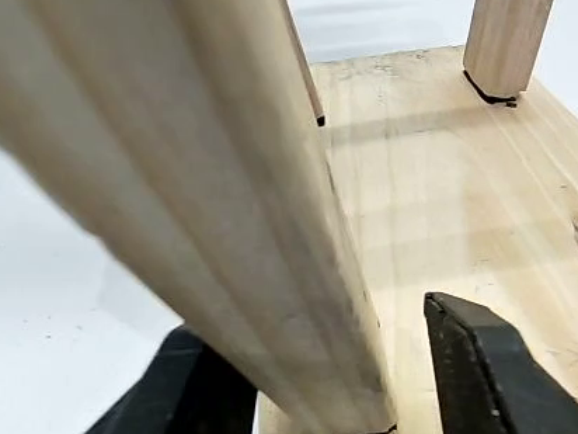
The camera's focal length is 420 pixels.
the spot at pixel [403, 274] range from camera (millimetres): 148
the spot at pixel [206, 347] distance from viewpoint (millimetres): 67
farther of the spot at pixel [505, 70] and the spot at pixel [125, 143]: spot at pixel [505, 70]
the spot at pixel [396, 186] observed depth (millimetres): 191
